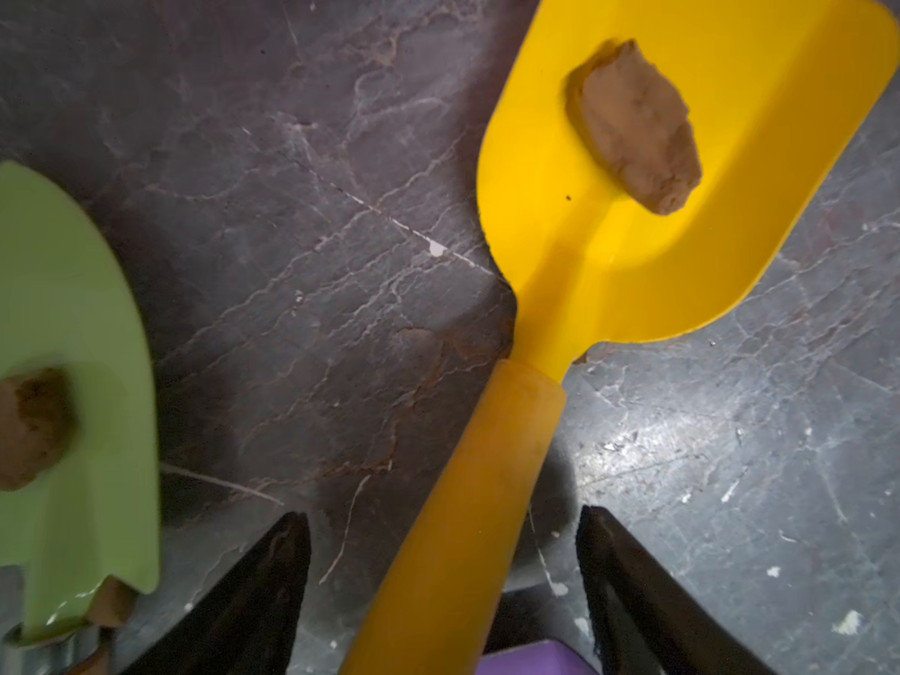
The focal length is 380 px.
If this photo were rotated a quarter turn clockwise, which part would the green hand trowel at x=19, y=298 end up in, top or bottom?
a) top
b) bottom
a
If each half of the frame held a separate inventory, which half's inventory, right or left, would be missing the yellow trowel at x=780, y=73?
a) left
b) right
a
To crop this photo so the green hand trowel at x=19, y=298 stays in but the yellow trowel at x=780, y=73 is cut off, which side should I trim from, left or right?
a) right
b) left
a
